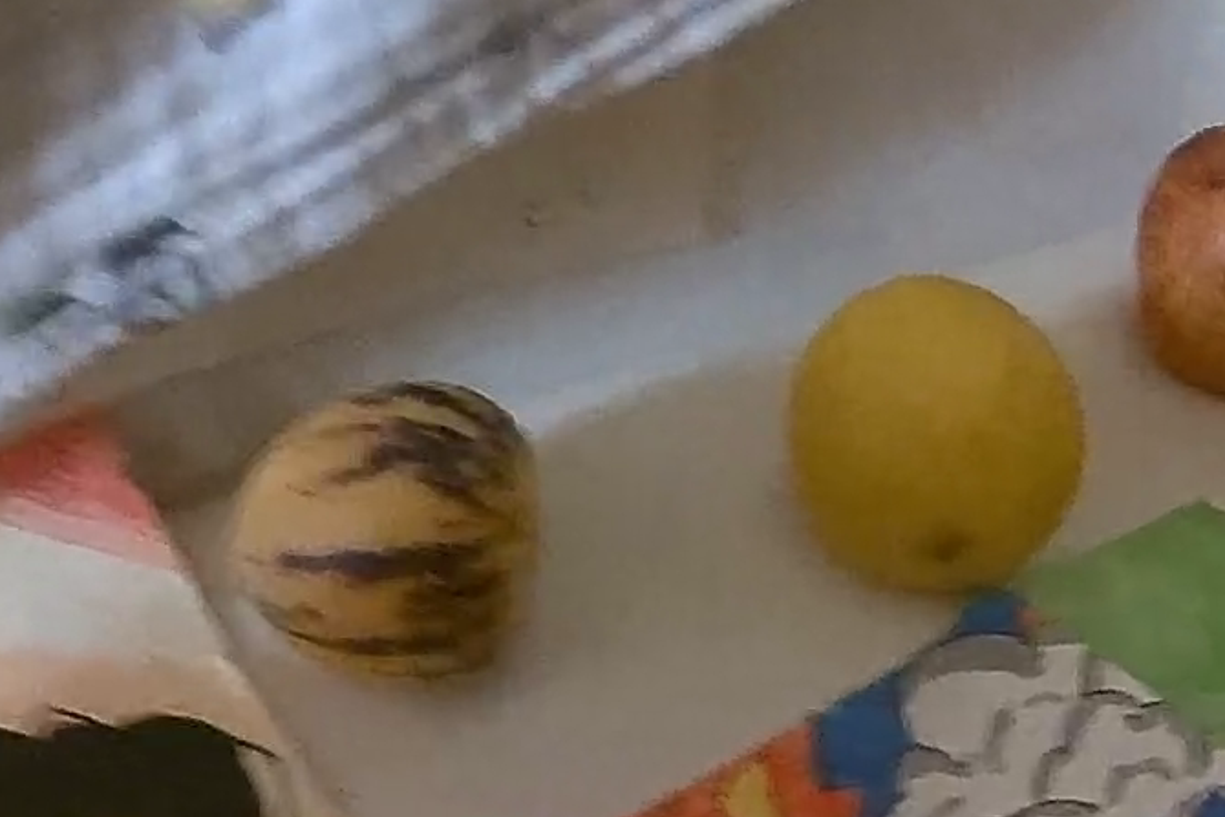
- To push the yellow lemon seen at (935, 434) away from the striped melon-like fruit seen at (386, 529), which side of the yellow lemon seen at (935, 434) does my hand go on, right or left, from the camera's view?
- Left.
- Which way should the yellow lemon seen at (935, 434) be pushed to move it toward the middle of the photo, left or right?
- Left.
